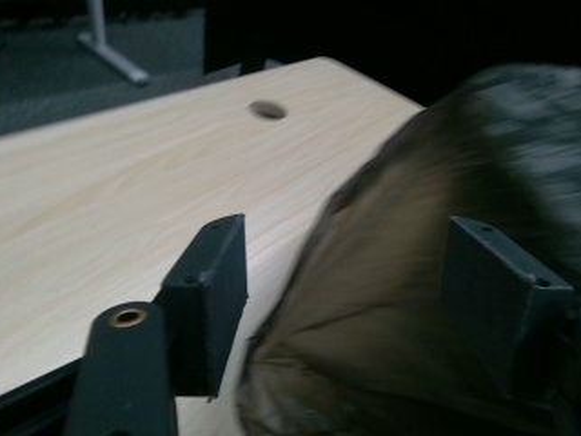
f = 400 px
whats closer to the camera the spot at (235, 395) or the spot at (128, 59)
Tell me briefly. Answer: The spot at (235, 395) is closest.
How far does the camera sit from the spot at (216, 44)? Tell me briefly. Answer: 1.59 m, roughly.
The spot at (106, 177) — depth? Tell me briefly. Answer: That's 0.36 m.
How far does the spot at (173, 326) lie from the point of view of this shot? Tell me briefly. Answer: Approximately 0.07 m.
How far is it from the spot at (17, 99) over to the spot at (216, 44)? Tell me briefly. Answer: Just about 0.79 m.
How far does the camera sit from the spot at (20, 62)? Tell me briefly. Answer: It's 1.75 m away.
